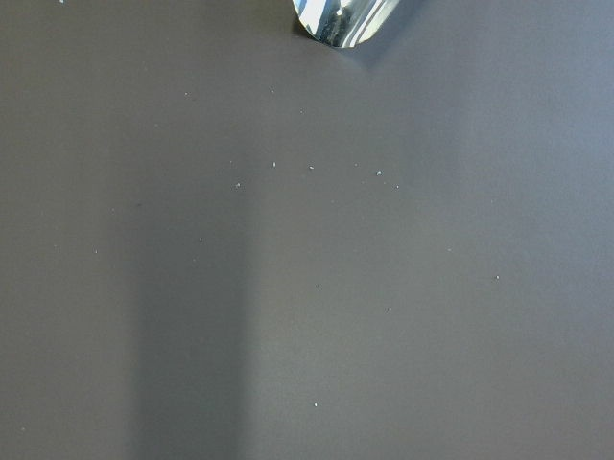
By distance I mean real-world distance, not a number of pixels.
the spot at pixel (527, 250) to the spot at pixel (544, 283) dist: 0.029 m
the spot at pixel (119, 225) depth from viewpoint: 0.348 m
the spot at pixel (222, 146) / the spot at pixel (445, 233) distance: 0.186 m
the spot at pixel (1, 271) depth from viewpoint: 0.352 m
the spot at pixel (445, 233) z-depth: 0.343 m
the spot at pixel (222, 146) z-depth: 0.343 m
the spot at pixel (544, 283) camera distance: 0.344 m
